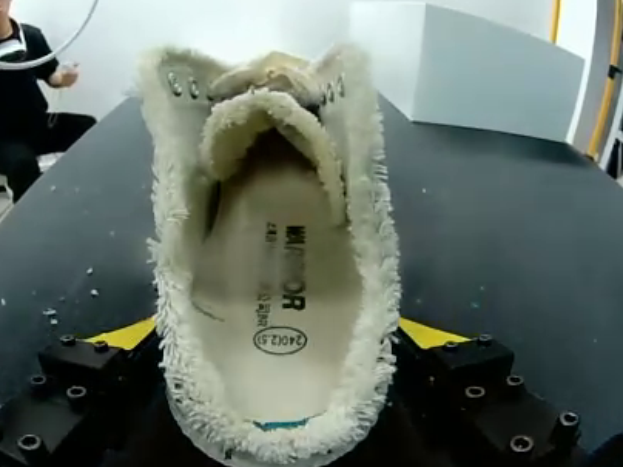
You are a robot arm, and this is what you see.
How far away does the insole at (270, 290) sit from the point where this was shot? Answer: 0.121 m
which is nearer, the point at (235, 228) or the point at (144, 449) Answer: the point at (144, 449)
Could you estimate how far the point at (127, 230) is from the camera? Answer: 0.170 m
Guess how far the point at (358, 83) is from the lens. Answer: 0.105 m
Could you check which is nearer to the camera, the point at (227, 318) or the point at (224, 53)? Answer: the point at (227, 318)
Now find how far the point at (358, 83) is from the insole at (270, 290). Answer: 0.082 m
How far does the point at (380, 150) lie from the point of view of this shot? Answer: 0.102 m
